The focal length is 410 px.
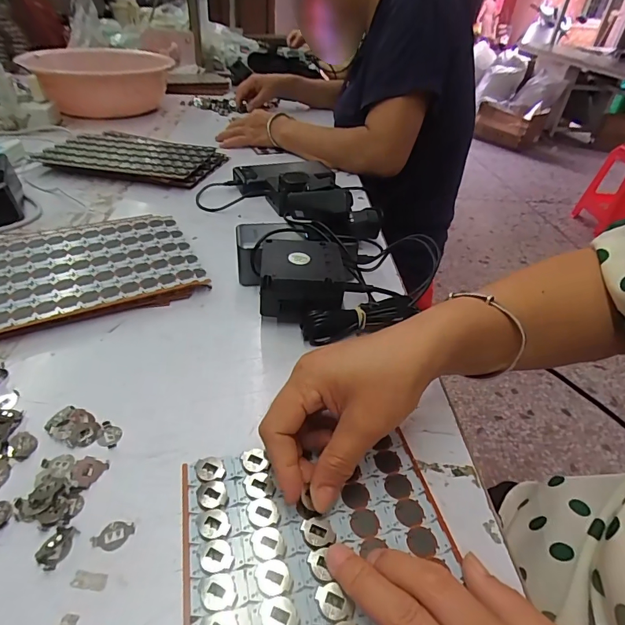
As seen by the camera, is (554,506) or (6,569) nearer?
(6,569)

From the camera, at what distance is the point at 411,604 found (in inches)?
7.76

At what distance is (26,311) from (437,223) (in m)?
0.763

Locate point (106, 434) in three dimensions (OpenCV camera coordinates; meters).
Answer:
(-0.148, 0.088, 0.297)

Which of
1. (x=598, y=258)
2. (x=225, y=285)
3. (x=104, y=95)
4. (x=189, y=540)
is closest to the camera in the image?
(x=189, y=540)

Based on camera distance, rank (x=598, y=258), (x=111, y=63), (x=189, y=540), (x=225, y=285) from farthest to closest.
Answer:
(x=111, y=63) > (x=225, y=285) > (x=598, y=258) > (x=189, y=540)

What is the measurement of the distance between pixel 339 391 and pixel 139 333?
0.732 feet

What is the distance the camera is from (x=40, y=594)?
0.220 meters

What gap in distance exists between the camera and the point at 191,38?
4.838ft

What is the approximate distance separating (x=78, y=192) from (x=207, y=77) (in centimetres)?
103.8

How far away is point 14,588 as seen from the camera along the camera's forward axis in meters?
0.222

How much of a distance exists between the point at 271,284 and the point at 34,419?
20.6 centimetres

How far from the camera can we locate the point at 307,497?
0.836 ft

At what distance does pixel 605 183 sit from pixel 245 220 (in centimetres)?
246.1

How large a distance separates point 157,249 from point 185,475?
0.278m

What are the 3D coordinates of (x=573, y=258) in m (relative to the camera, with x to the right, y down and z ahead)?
(0.210, -0.043, 0.333)

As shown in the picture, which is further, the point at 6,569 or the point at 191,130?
the point at 191,130

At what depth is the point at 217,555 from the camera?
0.234 m

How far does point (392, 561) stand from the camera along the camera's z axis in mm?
222

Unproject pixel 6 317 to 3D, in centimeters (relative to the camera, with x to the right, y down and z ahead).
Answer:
(-27.0, 0.5, 36.4)

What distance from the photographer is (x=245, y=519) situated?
0.253 meters

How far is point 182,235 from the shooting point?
49.7 centimetres

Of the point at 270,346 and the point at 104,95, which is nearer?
the point at 270,346
